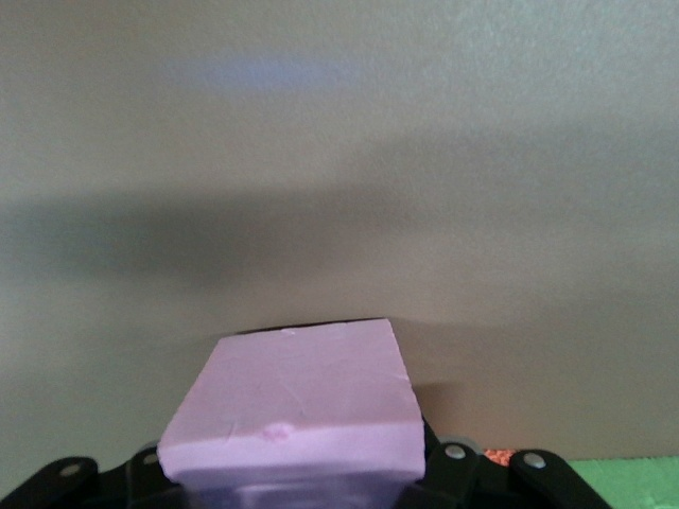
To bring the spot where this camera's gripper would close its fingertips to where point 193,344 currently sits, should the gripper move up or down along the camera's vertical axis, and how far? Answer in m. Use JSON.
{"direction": "up", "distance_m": 0.026}

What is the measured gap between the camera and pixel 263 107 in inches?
5.14

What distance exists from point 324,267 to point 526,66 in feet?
0.298

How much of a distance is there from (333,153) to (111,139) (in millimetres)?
74

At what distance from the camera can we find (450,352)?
6.08 inches

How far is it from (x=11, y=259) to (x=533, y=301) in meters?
0.193

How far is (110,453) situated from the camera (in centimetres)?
17.9

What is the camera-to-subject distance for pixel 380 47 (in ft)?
0.406

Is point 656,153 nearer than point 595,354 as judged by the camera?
Yes

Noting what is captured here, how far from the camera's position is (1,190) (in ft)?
0.471

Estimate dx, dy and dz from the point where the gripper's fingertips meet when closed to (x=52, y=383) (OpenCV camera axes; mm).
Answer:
(-109, -7, 5)

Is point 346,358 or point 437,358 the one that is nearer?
point 346,358

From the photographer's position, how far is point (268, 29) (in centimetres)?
12.3

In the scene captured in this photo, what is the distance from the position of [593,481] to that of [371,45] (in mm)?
180

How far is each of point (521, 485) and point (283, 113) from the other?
0.122 meters

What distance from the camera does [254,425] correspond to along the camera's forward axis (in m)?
0.093

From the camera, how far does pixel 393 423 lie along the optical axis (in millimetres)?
90

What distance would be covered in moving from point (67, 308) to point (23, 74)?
0.272 ft

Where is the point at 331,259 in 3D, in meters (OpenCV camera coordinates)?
(-0.004, 0.001, 0.145)

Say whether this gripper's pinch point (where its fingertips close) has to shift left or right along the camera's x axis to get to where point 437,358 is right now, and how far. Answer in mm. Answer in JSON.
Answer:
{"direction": "right", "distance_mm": 47}

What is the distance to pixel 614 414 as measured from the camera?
0.159 m

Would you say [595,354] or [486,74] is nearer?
[486,74]

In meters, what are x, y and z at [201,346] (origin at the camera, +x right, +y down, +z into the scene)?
(-0.055, 0.035, 0.159)

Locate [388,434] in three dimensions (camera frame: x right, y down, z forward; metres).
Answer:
(0.010, 0.039, 0.091)

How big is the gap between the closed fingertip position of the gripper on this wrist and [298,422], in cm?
7.5
